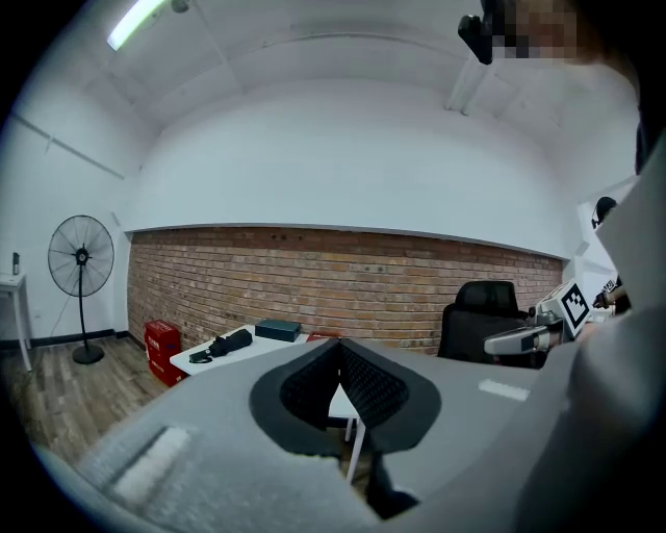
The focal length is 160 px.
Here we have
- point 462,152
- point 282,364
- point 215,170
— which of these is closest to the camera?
point 282,364

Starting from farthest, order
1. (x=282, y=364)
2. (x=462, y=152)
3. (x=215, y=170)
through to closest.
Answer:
(x=215, y=170), (x=462, y=152), (x=282, y=364)

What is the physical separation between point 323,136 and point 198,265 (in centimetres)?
139.1

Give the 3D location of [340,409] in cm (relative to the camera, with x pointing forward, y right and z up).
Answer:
(37.9, 1.7, -44.8)

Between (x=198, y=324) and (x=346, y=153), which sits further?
(x=198, y=324)

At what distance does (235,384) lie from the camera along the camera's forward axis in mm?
45

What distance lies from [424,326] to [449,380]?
1088 mm

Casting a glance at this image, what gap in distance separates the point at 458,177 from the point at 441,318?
96.6cm

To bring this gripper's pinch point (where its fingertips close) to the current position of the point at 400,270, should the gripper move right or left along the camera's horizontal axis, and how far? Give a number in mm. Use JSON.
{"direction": "right", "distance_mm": 408}

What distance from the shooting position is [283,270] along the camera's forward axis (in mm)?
1007

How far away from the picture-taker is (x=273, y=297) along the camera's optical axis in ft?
3.251

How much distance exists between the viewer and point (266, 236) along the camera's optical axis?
1.038 m

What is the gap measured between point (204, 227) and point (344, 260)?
1205 mm

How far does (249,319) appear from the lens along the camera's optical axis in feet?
3.224

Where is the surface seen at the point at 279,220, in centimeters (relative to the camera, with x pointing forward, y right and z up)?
(89.4, -33.6, 26.3)

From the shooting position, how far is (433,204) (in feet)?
2.748

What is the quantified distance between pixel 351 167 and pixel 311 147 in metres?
0.326

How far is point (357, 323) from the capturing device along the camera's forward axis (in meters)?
0.944

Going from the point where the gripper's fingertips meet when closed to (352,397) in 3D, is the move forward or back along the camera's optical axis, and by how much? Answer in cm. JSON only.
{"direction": "back", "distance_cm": 3.0}

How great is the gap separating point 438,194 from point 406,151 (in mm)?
358

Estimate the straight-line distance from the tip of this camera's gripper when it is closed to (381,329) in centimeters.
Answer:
94.1

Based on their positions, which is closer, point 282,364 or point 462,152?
point 282,364

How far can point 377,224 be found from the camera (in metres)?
0.857

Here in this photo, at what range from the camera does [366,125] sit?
900 mm

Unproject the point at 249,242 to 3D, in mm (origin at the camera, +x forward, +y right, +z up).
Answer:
(1043, -620, 158)

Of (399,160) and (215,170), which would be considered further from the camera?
(215,170)

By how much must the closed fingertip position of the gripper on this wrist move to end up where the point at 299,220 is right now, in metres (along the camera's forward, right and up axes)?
(0.777, -0.219, 0.310)
